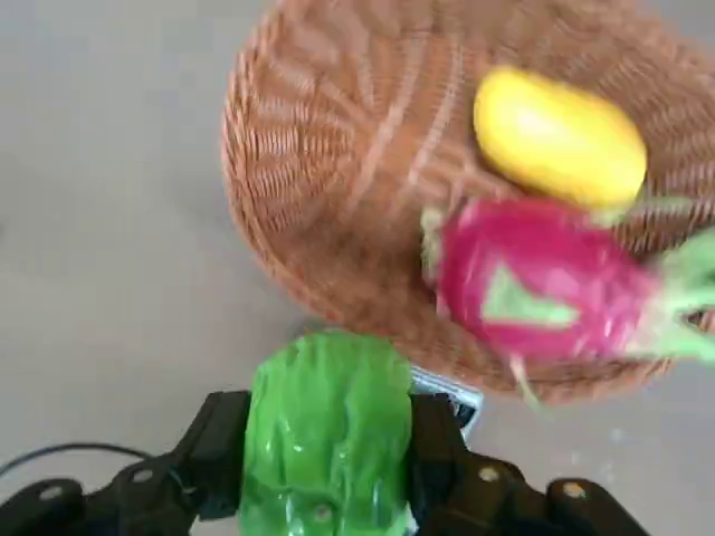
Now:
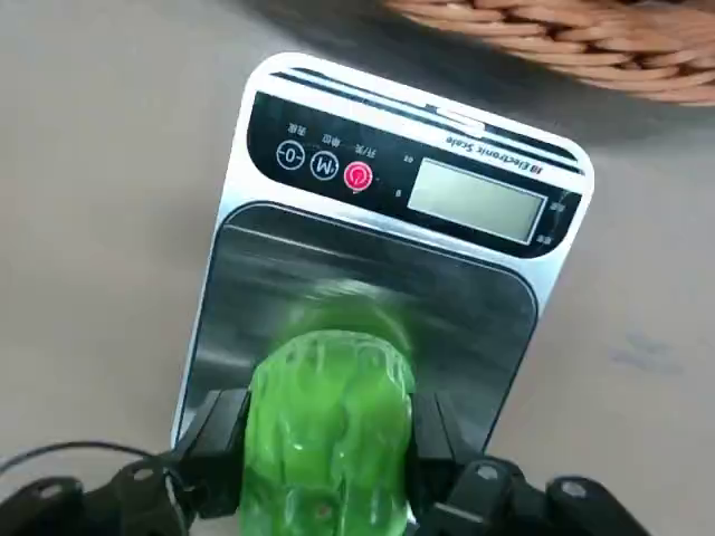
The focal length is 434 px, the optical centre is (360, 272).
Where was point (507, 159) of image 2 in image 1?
[440, 386]
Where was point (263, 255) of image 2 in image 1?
hidden
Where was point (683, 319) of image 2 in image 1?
[535, 462]
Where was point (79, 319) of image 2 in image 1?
hidden
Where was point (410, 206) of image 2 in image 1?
hidden
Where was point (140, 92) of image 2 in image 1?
[252, 327]
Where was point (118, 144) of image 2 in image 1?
[236, 350]
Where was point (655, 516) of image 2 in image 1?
out of view
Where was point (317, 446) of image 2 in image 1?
moved
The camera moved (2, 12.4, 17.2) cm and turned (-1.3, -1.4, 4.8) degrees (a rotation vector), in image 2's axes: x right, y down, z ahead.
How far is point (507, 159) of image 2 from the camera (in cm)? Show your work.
Match in image 1: (440, 386)
Lens distortion: small
Without the rotation = (440, 386) rotated by (1.3, 1.4, -4.8) degrees = (459, 369)
Shift in y = 369 - 159 = 210 px
Pixels from centre = 369 - 272 = 97 px
Depth = (focal length * move down - pixels from centre * move ahead) / shift = (434 * 12.4 - 97 * 17.2) / 210 = (5381.6 - 1668.4) / 210 = 3713.2 / 210 = 17.7 cm
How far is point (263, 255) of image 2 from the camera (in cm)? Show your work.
Match in image 1: hidden, so can't triangulate
Depth by eye ≈ 18.2 cm
